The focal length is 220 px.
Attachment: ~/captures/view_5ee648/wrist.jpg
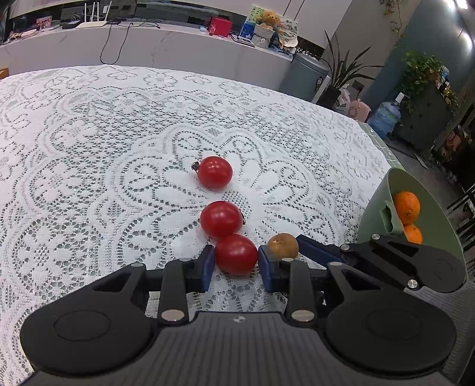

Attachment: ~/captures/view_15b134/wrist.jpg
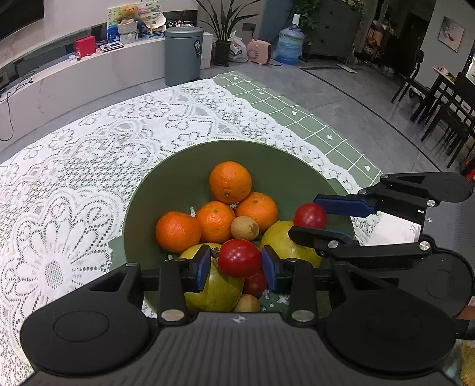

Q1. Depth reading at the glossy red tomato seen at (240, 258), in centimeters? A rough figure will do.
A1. 14 cm

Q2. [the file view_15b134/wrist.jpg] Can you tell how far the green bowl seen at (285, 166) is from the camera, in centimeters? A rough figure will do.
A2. 24 cm

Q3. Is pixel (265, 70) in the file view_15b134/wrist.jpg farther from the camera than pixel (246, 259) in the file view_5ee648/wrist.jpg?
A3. yes

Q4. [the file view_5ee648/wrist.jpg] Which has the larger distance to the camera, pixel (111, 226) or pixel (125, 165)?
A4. pixel (125, 165)

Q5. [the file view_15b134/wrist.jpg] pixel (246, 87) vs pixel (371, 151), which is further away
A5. pixel (371, 151)

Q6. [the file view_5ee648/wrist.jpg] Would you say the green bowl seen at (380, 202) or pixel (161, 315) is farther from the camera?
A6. the green bowl seen at (380, 202)

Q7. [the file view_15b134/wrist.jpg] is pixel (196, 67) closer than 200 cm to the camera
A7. yes

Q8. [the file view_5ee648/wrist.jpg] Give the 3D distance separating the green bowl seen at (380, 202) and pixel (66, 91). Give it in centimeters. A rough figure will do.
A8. 44 cm

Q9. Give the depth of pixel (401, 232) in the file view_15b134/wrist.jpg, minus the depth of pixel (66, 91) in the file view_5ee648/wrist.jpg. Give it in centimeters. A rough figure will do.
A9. 6 cm

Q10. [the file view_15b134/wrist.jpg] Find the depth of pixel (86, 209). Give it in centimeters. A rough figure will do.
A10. 24 cm

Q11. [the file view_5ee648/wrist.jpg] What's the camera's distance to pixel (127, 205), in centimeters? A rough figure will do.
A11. 17 cm

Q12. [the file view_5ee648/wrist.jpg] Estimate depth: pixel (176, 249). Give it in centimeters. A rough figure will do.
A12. 16 cm

